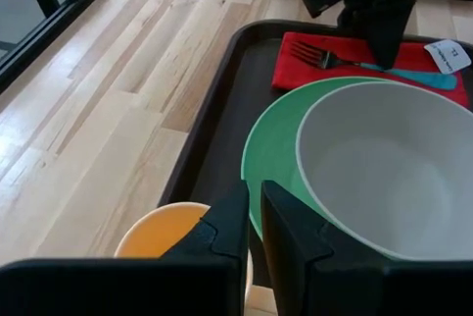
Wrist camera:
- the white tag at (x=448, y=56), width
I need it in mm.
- Roughly 40 millimeters.
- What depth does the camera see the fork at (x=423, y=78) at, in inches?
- Around 16 inches.
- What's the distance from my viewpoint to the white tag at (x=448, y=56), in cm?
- 40 centimeters, roughly.
